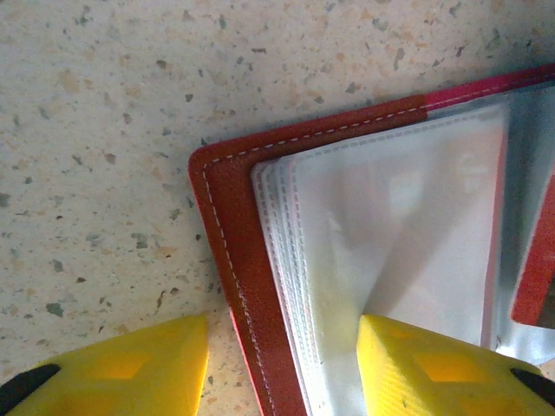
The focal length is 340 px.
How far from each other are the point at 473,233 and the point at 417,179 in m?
0.02

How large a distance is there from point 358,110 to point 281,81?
0.067ft

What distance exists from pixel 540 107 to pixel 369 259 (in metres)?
0.06

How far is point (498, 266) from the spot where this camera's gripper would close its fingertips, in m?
0.07

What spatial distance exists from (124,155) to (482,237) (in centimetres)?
9.4

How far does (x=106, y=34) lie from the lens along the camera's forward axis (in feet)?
0.22

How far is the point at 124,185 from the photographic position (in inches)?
3.04

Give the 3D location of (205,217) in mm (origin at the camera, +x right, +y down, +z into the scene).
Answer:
(-17, 3, 81)

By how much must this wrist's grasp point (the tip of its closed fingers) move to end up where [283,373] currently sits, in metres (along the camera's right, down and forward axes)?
(0.000, 0.014, 0.005)

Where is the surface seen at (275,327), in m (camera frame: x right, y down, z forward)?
(-0.001, 0.033, 0.092)

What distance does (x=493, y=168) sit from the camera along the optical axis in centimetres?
8.7

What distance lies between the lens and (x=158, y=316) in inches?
3.50

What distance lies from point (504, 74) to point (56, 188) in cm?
11.5

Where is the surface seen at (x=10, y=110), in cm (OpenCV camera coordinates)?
(-5.4, -2.0, 6.8)

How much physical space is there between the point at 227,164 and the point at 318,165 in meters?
0.02

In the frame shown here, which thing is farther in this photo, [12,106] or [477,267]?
[477,267]

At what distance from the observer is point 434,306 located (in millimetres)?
96

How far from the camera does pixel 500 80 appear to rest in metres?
0.09

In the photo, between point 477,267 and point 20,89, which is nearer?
point 20,89

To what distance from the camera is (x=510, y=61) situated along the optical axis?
0.293ft

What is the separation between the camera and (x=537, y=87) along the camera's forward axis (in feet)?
0.29

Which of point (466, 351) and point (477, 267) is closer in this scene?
point (466, 351)

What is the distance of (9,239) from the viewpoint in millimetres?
75

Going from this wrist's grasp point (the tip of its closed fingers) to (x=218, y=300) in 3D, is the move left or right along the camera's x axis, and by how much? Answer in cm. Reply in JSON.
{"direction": "left", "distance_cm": 1.7}

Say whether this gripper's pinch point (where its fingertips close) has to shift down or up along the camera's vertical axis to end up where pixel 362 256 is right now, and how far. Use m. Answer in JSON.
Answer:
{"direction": "up", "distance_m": 0.022}
